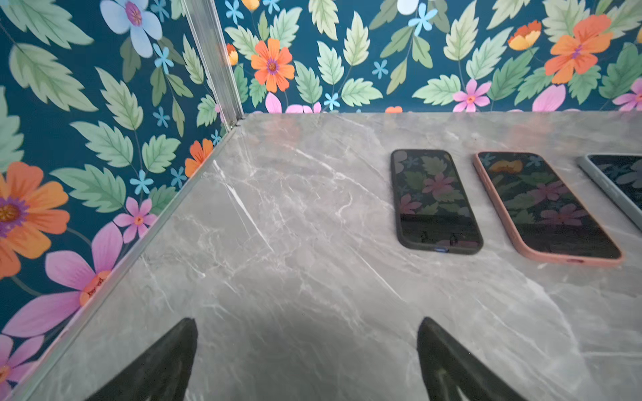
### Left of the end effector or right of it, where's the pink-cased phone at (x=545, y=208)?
Right

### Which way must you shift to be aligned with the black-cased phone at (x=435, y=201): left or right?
Right

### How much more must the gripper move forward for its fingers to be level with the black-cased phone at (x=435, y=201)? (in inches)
6.4 inches

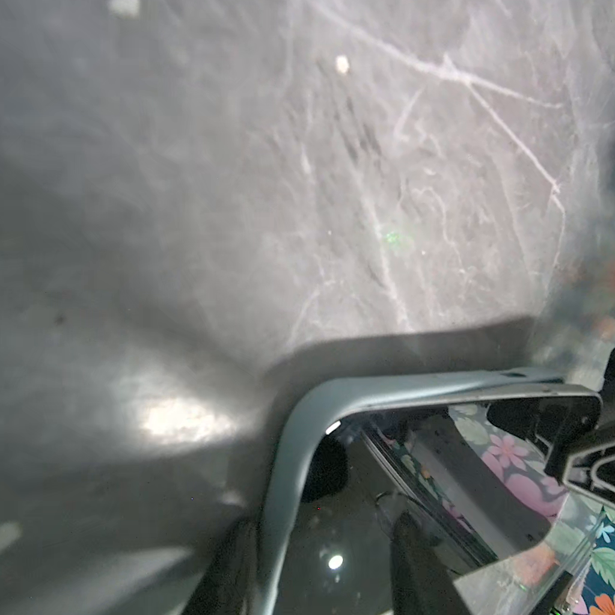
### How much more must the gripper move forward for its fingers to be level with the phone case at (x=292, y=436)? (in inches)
0.4 inches

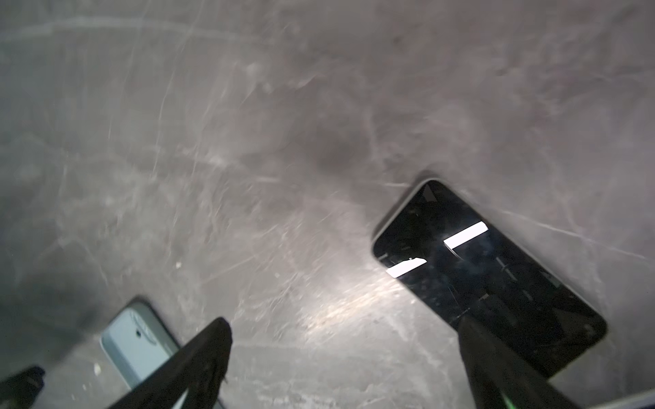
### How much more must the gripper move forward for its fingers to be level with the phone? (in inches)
2.1 inches

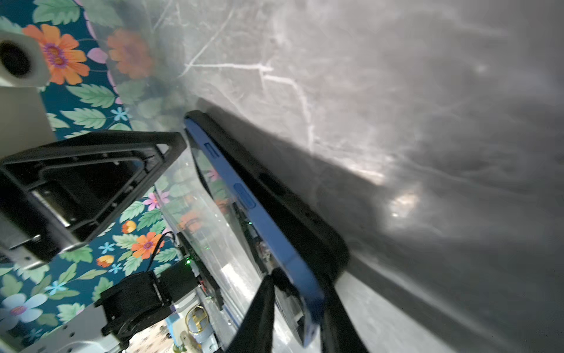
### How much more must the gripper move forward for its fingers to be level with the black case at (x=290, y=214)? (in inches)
0.6 inches

